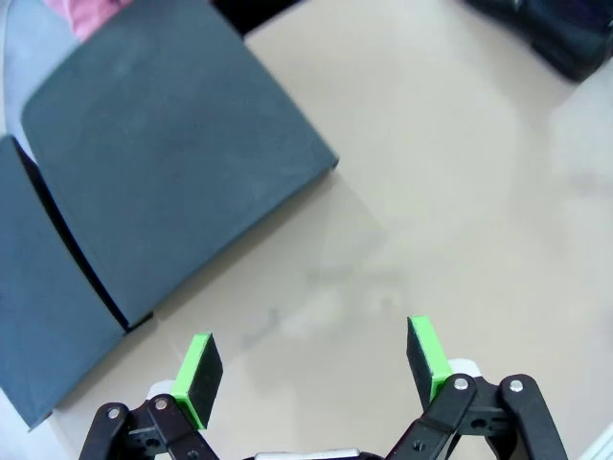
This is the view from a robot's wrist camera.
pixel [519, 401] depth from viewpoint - 8cm.
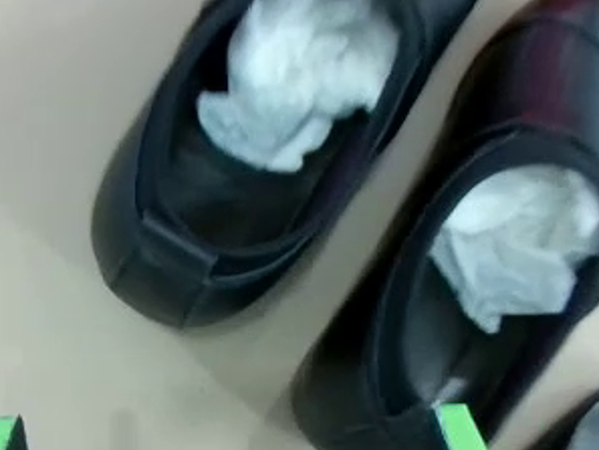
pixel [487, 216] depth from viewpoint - 27cm.
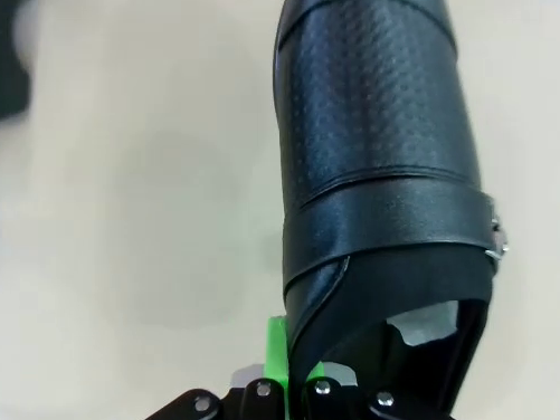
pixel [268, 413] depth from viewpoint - 9cm.
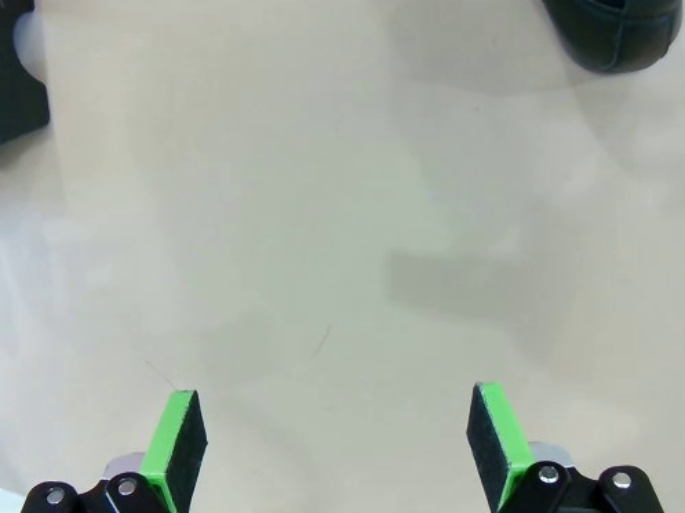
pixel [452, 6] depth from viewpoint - 26cm.
